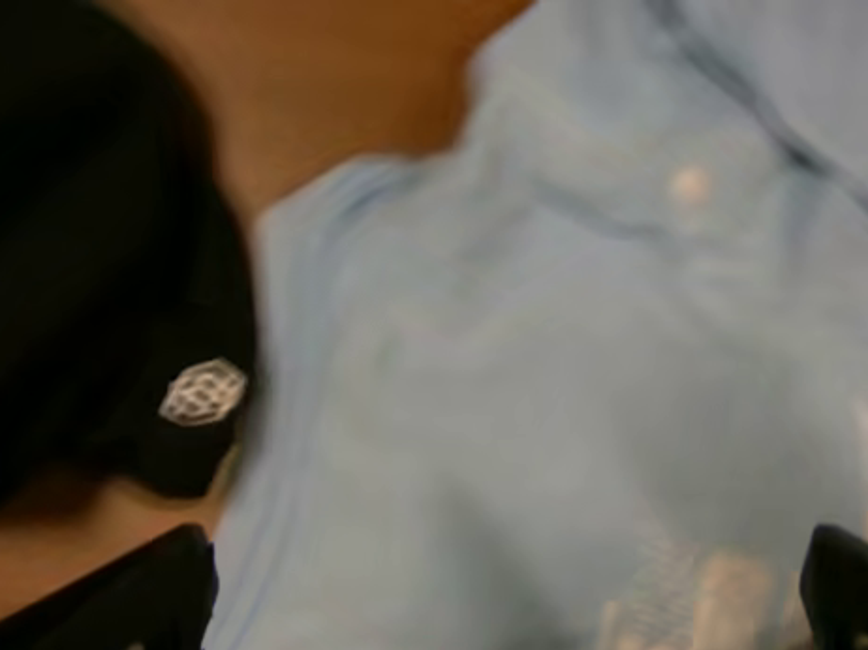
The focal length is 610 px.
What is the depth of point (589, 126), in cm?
22.3
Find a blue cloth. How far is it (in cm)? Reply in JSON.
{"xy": [707, 320], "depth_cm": 22.2}
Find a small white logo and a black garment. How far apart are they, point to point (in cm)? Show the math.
Small white logo: at (205, 391), depth ≈ 18.2 cm
Black garment: at (81, 271), depth ≈ 16.8 cm
Difference across the image ≈ 4.5 cm
Depth difference = 18.2 - 16.8 = 1.4 cm
Distance = sqrt(difference across the image^2 + depth difference^2) = sqrt(4.5^2 + 1.4^2) = 4.7 cm
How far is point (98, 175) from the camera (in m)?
0.173
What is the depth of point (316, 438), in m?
0.202
